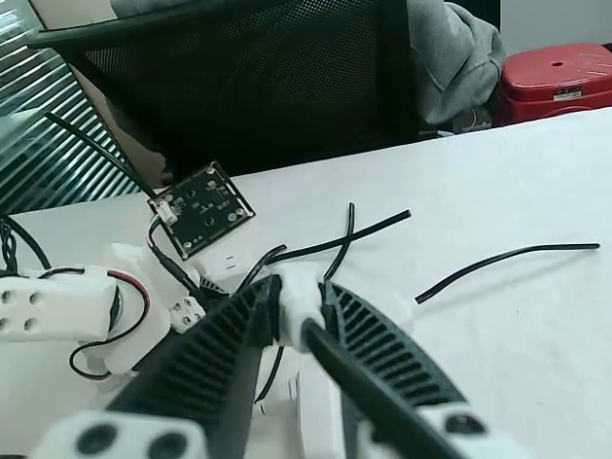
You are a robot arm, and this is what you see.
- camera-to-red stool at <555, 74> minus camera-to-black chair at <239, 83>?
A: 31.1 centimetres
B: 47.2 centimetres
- A
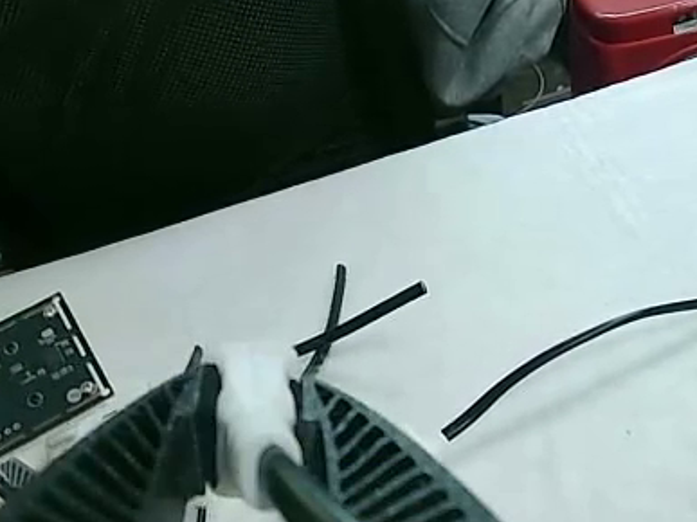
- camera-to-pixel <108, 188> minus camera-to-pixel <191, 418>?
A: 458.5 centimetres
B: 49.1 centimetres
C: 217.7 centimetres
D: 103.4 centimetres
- B
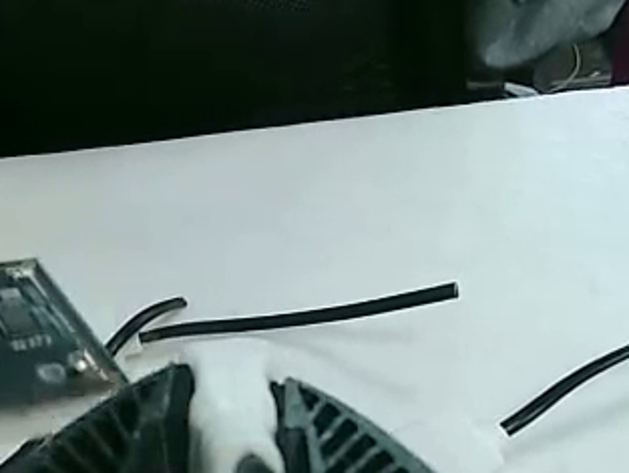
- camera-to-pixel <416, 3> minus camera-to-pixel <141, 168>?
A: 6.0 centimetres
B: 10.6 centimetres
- B
